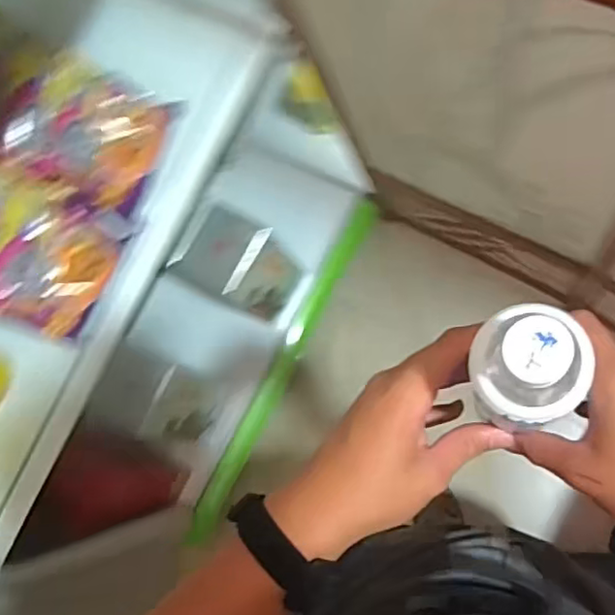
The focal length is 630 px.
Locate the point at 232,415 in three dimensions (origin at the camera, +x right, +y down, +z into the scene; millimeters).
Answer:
(-167, 250, 1443)

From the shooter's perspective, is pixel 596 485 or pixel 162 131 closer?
pixel 596 485

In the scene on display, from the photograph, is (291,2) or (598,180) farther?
(598,180)

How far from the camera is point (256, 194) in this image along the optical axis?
5.692 ft

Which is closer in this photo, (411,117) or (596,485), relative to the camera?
(596,485)

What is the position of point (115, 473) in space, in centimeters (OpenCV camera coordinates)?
(-37.7, 33.6, 127.7)

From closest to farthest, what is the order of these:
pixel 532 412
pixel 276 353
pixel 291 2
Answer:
pixel 532 412 → pixel 291 2 → pixel 276 353

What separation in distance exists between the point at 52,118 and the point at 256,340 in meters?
0.75

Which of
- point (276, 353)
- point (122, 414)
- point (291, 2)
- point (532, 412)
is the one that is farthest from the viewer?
point (276, 353)

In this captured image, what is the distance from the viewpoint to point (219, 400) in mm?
1506

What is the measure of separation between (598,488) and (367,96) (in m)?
0.76

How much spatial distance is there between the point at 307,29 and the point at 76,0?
327mm

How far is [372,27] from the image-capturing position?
757 millimetres

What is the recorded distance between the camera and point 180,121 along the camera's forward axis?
0.91 metres

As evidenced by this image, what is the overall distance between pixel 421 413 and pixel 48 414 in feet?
2.25

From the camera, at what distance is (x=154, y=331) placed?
1521mm

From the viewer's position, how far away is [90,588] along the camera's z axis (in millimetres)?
909

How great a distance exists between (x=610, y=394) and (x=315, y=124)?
1428mm

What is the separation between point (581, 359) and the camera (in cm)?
28.0

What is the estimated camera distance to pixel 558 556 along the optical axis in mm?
601

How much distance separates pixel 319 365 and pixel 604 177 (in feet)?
2.61

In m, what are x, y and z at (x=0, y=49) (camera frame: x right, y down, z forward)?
(-0.371, -0.310, 0.872)

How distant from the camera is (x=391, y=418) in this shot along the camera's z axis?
356 mm
